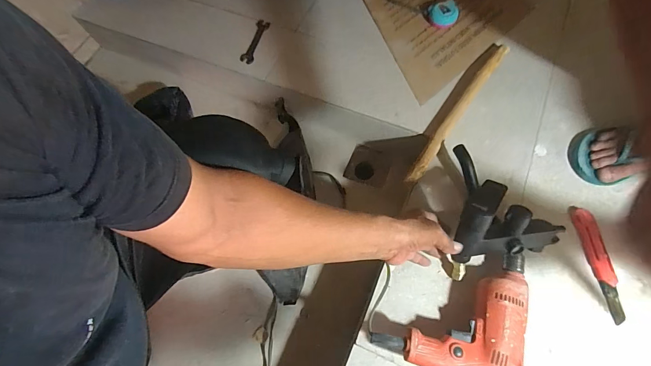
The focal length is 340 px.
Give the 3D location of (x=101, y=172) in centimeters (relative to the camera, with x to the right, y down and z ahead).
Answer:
(-14.0, -0.6, 21.0)

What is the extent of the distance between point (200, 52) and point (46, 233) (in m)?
0.74

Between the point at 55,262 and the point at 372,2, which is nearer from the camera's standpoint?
the point at 55,262

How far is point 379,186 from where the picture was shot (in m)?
0.79

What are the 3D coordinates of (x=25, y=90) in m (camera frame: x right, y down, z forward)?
(-0.144, -0.045, 0.161)

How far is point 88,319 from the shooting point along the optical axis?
0.25m

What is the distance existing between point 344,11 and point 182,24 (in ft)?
1.38

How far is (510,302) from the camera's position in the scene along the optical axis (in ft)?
1.65

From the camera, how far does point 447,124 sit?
0.66m

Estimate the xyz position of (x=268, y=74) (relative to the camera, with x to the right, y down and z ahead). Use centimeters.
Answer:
(-13.3, -25.3, 78.1)

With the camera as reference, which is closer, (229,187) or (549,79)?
(229,187)

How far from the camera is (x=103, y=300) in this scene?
0.870 feet

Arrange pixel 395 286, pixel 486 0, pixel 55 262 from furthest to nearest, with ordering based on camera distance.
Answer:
pixel 486 0, pixel 395 286, pixel 55 262

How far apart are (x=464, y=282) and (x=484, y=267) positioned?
43mm

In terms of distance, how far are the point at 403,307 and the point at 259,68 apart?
603mm

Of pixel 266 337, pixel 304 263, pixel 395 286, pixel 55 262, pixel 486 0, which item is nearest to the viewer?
pixel 55 262

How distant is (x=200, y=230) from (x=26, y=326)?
13.9cm

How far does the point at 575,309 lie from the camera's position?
54.9 cm

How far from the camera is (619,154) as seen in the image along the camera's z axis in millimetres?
623

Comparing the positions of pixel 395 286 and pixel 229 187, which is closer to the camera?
pixel 229 187

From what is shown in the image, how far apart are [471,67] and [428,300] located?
51.4 cm

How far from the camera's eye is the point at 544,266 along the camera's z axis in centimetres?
57.0

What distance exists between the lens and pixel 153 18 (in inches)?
34.90
